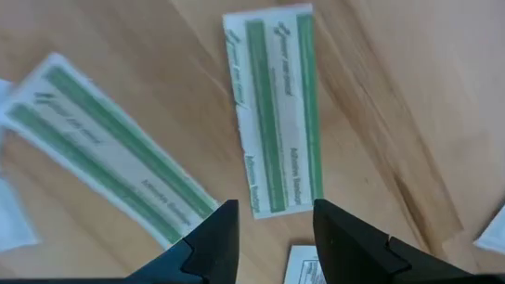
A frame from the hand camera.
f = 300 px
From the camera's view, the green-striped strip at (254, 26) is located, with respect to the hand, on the left.
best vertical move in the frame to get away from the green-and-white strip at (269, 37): down
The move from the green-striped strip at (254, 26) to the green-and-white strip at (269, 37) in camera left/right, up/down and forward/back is 0.006 meters to the right, 0.003 meters down and 0.002 meters forward.
